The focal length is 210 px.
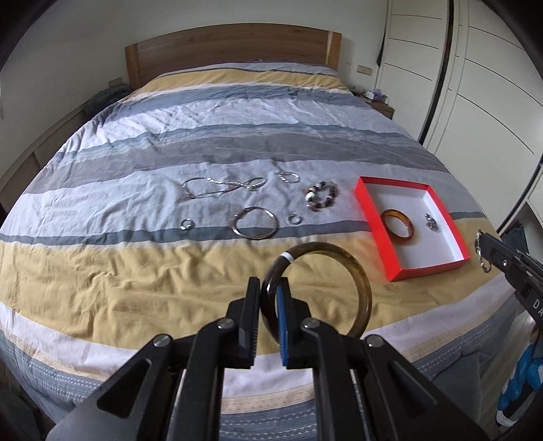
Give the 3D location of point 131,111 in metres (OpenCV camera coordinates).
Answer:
(-0.741, -0.628, 0.809)

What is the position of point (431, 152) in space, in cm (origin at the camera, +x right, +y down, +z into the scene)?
(123.1, -57.7, 114.2)

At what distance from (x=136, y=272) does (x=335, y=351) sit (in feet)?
0.97

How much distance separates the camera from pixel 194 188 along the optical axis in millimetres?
380

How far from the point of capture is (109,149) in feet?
1.69

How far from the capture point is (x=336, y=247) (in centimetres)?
13.4

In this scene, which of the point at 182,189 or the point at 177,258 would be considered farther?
the point at 182,189

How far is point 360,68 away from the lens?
1436 mm

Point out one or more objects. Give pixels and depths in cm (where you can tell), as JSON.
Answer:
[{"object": "striped duvet", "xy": [102, 271], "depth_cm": 24.8}, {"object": "dark amber bangle", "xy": [343, 271]}, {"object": "silver bangle", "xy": [255, 222]}]

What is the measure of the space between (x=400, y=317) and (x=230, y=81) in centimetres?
140.9

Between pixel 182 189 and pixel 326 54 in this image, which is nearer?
pixel 182 189

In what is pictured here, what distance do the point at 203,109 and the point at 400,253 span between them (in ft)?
2.70

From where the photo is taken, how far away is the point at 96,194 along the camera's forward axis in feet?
1.19

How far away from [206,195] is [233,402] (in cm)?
33.0

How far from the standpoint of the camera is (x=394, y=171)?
0.45 metres

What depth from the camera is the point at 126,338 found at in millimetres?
191

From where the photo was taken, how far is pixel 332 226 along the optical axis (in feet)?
1.10

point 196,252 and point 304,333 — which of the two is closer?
point 304,333
